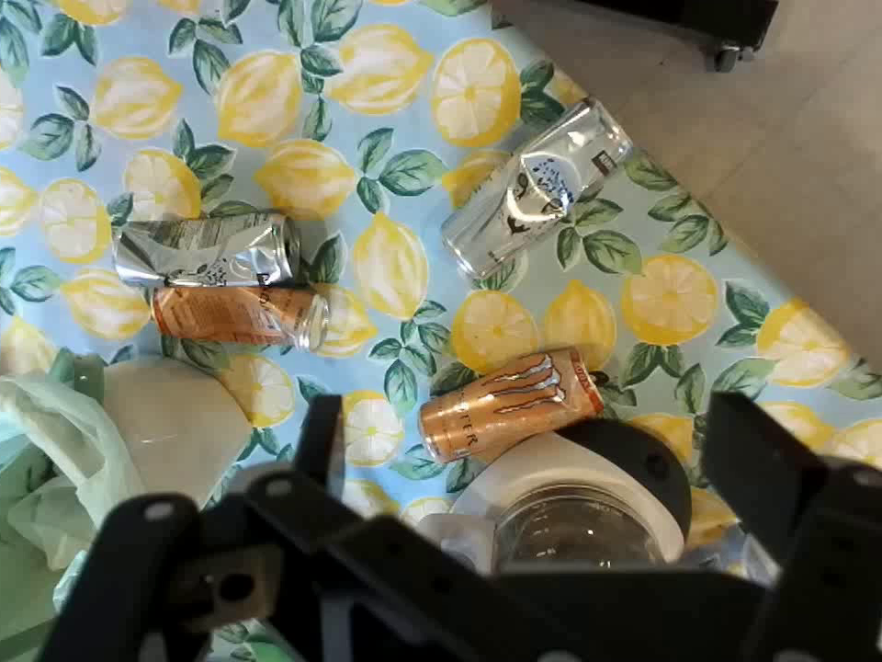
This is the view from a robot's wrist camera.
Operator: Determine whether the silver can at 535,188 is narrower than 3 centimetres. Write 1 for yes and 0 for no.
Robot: 0
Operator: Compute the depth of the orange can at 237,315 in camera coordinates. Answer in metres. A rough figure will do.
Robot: Roughly 0.60 metres.
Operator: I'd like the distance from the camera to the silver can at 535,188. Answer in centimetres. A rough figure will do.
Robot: The camera is 50 centimetres from the silver can at 535,188.
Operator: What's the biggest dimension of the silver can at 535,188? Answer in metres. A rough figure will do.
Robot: close to 0.15 metres
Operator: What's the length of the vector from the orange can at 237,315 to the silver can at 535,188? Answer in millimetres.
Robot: About 283 millimetres apart.
